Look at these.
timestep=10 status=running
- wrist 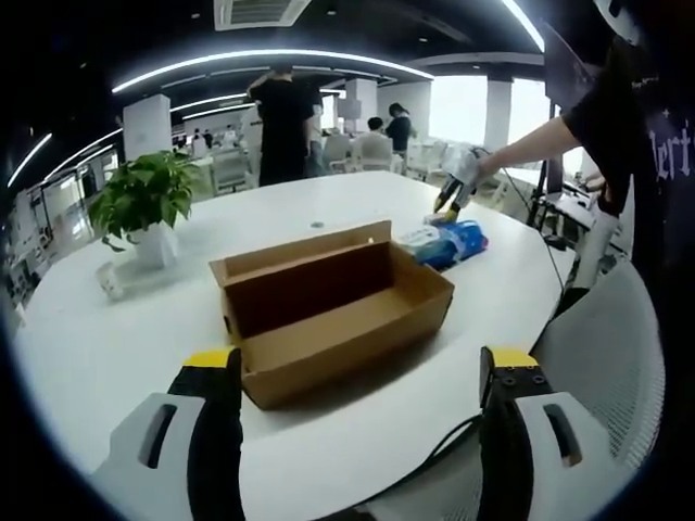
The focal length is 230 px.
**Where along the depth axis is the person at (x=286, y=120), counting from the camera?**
approx. 1.244 metres

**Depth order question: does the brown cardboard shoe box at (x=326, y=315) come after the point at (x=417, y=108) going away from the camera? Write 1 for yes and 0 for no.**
0

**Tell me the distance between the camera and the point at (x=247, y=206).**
approx. 0.818 metres

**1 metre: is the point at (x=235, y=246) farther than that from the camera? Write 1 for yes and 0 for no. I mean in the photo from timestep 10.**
0

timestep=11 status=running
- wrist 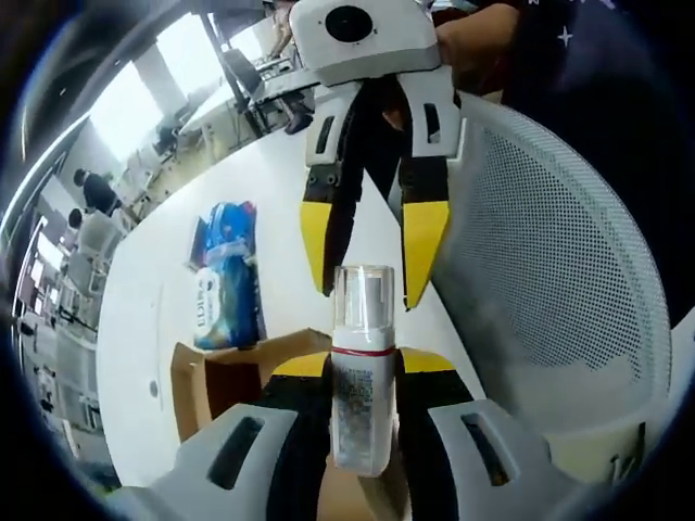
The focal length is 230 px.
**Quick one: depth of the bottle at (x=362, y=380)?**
approx. 0.093 metres

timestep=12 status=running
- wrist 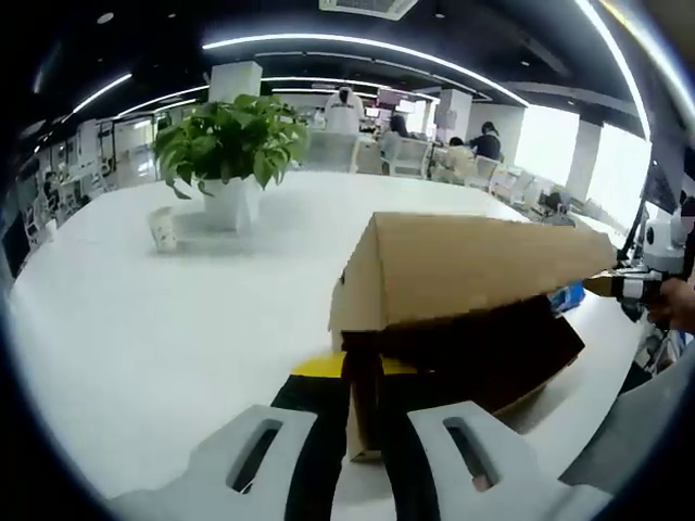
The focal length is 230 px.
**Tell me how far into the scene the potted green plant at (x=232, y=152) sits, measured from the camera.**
approx. 0.365 metres

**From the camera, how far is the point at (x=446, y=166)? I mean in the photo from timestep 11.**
approx. 0.092 metres

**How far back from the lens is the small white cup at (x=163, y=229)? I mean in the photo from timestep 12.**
approx. 0.352 metres

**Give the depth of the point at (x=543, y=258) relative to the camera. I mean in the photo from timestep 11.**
approx. 0.166 metres

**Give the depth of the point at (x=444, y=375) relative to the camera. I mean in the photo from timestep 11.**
approx. 0.077 metres

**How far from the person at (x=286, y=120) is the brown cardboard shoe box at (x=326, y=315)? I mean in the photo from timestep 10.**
approx. 1.351 metres

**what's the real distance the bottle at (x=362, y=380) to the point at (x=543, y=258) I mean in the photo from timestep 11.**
approx. 0.197 metres

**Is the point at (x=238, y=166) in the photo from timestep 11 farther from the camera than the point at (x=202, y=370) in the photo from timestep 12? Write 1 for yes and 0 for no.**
1

